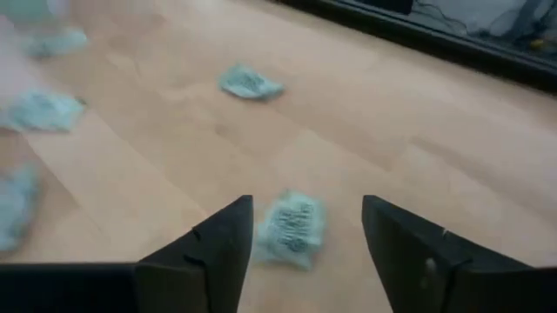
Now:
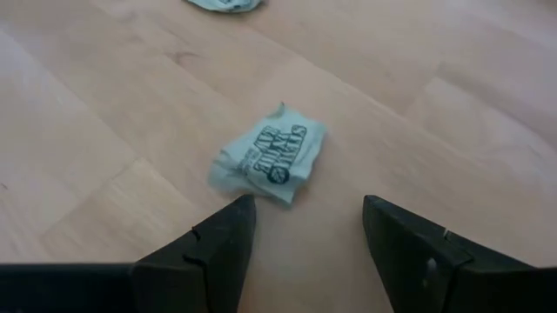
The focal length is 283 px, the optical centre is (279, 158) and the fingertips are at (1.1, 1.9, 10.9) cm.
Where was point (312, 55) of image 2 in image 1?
[318, 129]
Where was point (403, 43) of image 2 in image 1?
[385, 120]
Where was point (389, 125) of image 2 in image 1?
[377, 179]
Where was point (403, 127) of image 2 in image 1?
[388, 180]
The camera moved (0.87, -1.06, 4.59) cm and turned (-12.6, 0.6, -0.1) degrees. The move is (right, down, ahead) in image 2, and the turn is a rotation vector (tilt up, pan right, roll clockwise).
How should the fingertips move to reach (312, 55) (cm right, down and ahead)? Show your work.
Match in image 1: (318, 129)
Lens distortion: small
With the camera's turn undone = (318, 129) rotated by (12.6, -0.6, 0.1) degrees = (317, 64)
Parallax in y = 64 - 55 = 9 px, too small to triangulate
Depth ≈ 15.1 cm
Right of the camera = (x - centre x) · depth / focal length = (312 - 279) · 15.1 / 283 = 1.8 cm
Down from the camera = (y - centre y) · depth / focal length = (55 - 158) · 15.1 / 283 = -5.5 cm
From the fingertips = (right, down, depth) - fingertips = (1.8, -5.5, 15.1) - (1.1, 1.9, 10.9) = (0.7, -7.4, 4.2) cm
Between the fingers? no
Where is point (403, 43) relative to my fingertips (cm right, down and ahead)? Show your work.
Match in image 1: (385, 120)
Lens distortion: small, but the parallax is too slight for a reliable depth
Depth ≈ 15.5 cm
Right of the camera = (x - centre x) · depth / focal length = (403 - 279) · 15.5 / 283 = 6.8 cm
Down from the camera = (y - centre y) · depth / focal length = (43 - 158) · 15.5 / 283 = -6.3 cm
From the fingertips = (right, down, depth) - fingertips = (6.8, -6.3, 15.5) - (1.1, 1.9, 10.9) = (5.7, -8.2, 4.6) cm
Between the fingers? no
